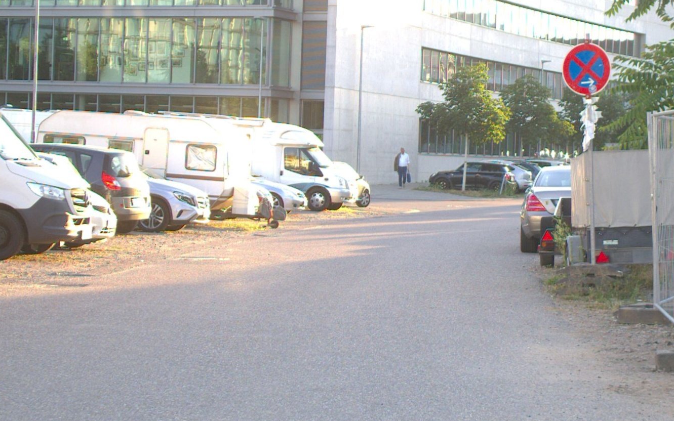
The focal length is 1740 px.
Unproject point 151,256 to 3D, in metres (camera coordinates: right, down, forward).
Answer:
(-2.77, 0.69, 25.91)

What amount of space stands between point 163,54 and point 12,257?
181ft

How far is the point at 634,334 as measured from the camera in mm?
15314

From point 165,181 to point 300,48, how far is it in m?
43.9

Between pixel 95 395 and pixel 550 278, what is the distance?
12.6 m

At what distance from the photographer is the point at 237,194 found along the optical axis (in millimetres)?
39090

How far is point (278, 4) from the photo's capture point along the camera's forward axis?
249 feet

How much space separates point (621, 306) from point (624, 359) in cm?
465

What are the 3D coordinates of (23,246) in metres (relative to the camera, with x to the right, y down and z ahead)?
(-4.33, 0.49, 24.04)

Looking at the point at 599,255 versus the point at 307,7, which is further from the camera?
the point at 307,7

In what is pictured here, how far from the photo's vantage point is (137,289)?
1952 centimetres

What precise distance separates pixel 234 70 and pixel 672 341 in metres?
62.6

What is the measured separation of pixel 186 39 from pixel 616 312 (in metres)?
61.6

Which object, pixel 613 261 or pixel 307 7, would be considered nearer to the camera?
pixel 613 261

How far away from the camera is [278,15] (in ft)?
246

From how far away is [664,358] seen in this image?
13591 mm

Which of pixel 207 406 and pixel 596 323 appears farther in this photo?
pixel 596 323

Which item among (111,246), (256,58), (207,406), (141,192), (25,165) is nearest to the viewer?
(207,406)

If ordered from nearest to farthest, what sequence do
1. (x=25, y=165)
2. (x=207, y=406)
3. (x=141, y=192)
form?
(x=207, y=406)
(x=25, y=165)
(x=141, y=192)

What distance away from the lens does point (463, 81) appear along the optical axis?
246 feet

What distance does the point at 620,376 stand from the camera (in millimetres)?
12444

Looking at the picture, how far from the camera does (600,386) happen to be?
11.8 metres

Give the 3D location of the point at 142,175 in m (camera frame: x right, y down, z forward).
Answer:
(-3.55, -0.64, 31.65)
